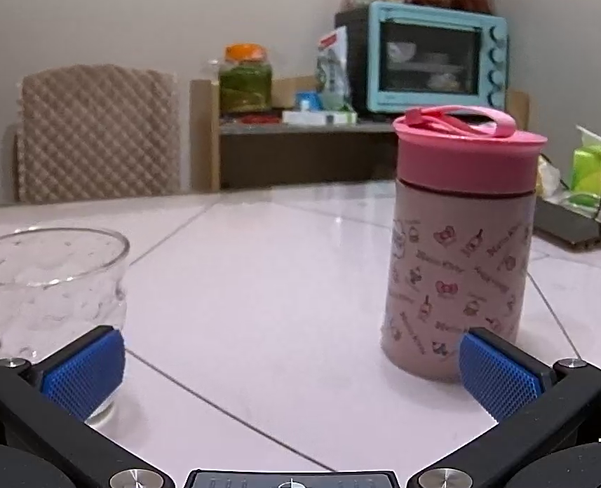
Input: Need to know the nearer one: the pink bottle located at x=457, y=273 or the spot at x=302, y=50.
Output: pink bottle located at x=457, y=273
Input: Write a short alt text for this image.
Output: A pink bottle and a clear glass on a pale table, seen from between gripper fingers.
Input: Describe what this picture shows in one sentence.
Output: A robot gripper with blue pads faces a pale tiled table holding a clear glass and a pink patterned bottle, with a padded chair and a light blue oven in the background.
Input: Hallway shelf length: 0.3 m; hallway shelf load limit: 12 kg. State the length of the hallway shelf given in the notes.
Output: The hallway shelf is 0.3 m long.
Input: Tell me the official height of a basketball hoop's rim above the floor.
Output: 10 feet (about 3.05 m)
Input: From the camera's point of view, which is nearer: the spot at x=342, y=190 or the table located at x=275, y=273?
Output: table located at x=275, y=273
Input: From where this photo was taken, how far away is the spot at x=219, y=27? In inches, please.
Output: 54.9
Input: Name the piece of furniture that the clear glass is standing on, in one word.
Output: Table
